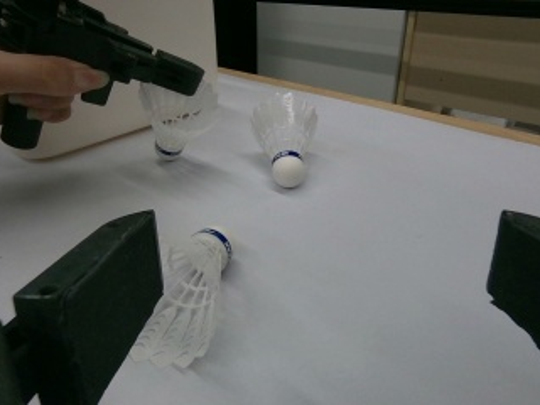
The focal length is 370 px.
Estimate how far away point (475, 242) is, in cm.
23.8
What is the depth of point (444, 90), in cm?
141.4
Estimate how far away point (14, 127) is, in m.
0.26
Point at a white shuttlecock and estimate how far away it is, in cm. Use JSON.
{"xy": [282, 115], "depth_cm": 30.7}
